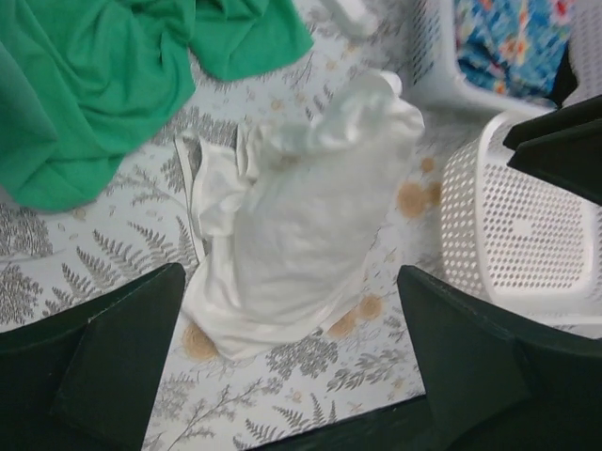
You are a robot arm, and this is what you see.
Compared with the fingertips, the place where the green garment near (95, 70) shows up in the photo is higher.
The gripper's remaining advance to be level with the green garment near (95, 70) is 21.1 centimeters.
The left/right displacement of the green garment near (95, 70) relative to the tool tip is 16.4 centimeters left.
